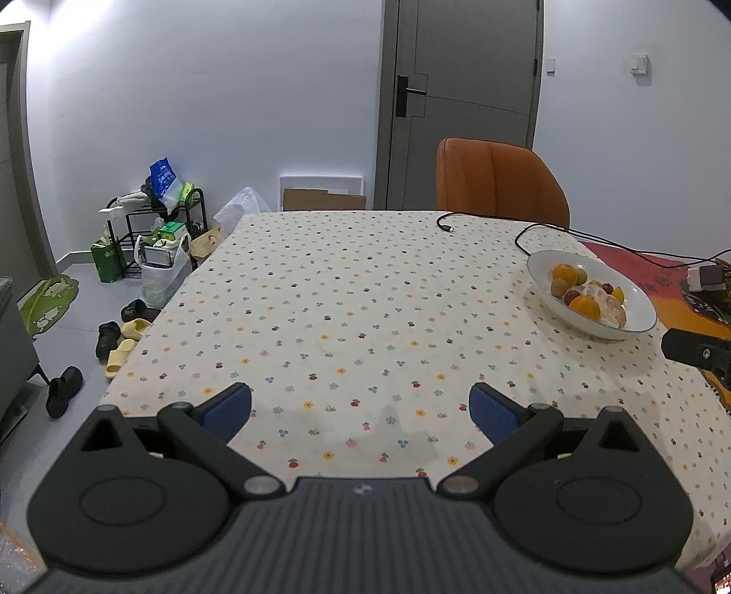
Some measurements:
<question>Figure out the depth difference between the spot at 396,155 and the closer spot at 279,262
Measure in meters. Just the number.</question>
<answer>1.24</answer>
<question>Figure out the depth difference between the spot at 347,153 and the closer spot at 250,377
Measure in meters. Just the number.</question>
<answer>1.42</answer>
<question>How far off is the spot at 369,146 from whoever took this picture (meters)? Just the number.</question>
<answer>1.69</answer>
